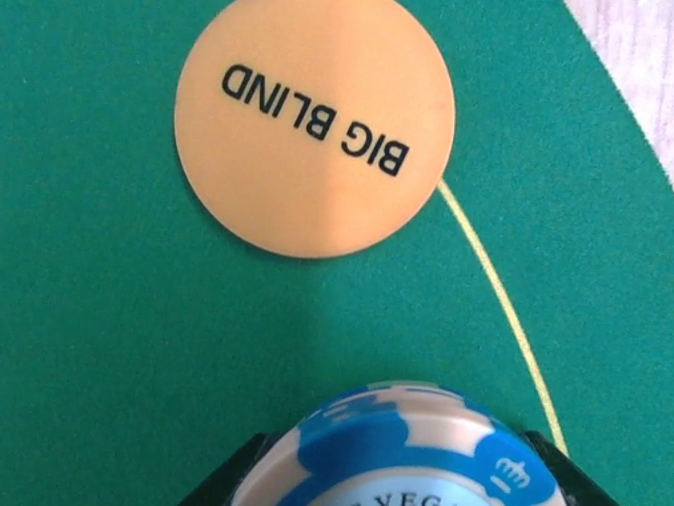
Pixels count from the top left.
**Question:** Is the orange disc still farther away than 1 centimeter along the line the tool tip is pointing?
**Answer:** yes

**Question:** Is the orange disc to the gripper's left or to its right? Use a full sentence.
**Answer:** To line up with the orange disc, the gripper must shift left.

**Question:** How much up or down, in end-effector terms, separates the jaws' aim from the orange disc? Use a full sentence.
**Answer:** In the wrist view, the vertical jog that puts the tool tip in line with the orange disc is 6.0 centimeters up.

